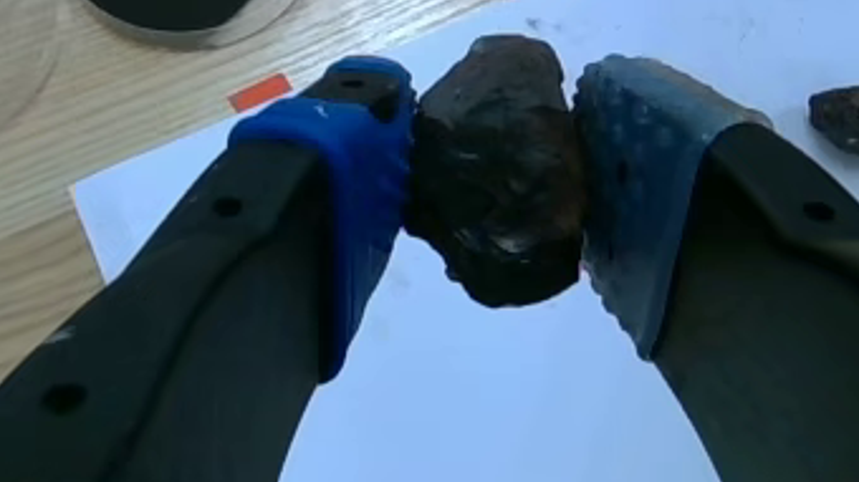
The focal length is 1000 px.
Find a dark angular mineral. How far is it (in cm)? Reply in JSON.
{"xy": [496, 167], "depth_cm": 12.7}
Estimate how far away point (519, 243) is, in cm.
12.4
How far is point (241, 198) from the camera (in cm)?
10.4
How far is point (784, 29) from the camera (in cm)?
34.9
